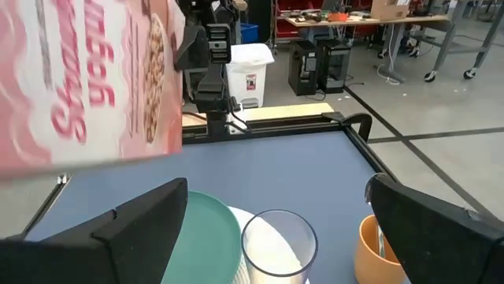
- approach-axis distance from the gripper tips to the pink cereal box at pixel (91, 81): 2.3 inches
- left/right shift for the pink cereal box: 4.2 inches left
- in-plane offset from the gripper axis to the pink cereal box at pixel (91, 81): 4.2 inches left and 1.5 inches up
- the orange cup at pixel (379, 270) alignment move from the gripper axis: 6.2 inches right and 8.6 inches down
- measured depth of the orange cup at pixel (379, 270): 13.0 inches
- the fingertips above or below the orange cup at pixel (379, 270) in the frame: above
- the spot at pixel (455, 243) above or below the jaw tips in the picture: below
